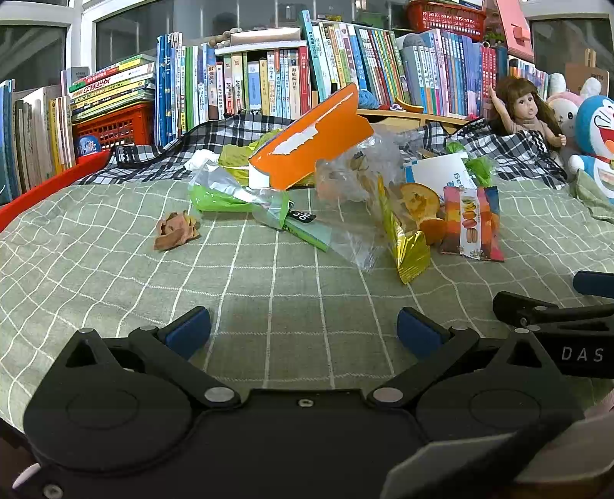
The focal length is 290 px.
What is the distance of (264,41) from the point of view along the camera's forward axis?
0.518m

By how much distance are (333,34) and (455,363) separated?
705 millimetres

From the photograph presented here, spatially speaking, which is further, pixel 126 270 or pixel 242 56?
pixel 242 56

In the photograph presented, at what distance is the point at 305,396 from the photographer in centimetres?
6.5

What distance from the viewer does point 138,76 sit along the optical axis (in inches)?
18.66

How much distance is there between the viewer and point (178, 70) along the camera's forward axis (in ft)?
1.625

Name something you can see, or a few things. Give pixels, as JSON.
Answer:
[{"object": "blue plush toy", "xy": [599, 141]}]

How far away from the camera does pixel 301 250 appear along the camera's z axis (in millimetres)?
220

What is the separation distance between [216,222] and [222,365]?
6.32 inches

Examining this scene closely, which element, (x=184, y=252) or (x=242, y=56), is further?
(x=242, y=56)

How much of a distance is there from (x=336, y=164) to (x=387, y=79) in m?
0.509

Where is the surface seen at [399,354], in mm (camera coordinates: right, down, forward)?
(47, 53, 135)

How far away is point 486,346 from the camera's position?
7.9 centimetres

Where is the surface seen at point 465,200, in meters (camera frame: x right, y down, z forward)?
(0.149, -0.046, 0.239)

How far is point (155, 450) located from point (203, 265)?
174 millimetres

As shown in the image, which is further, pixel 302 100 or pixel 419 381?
pixel 302 100

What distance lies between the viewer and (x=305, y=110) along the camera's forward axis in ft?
1.875

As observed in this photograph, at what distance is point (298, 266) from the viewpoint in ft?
0.669
